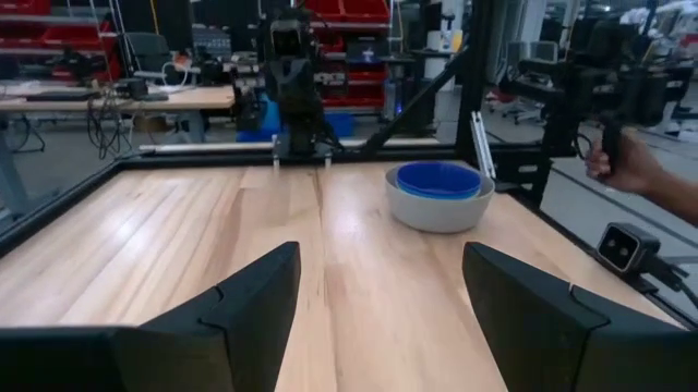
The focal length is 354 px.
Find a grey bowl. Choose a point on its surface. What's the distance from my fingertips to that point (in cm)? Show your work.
Where the fingertips would meet: at (384, 261), depth ≈ 11.0 cm
Grey bowl: at (438, 214), depth ≈ 46.7 cm
Ahead = object depth − fingertip depth = 46.7 − 11.0 = 35.7 cm
Right of the fingertips ≈ 10.3 cm
Down from the fingertips ≈ 0.1 cm
Distance = √(ahead² + right² + down²) = √(35.7² + 10.3² + 0.1²) = 37.2 cm
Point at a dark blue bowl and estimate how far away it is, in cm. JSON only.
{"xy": [438, 179], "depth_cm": 56.0}
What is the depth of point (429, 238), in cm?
47.8
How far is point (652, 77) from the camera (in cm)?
61.1
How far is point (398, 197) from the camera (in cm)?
48.9
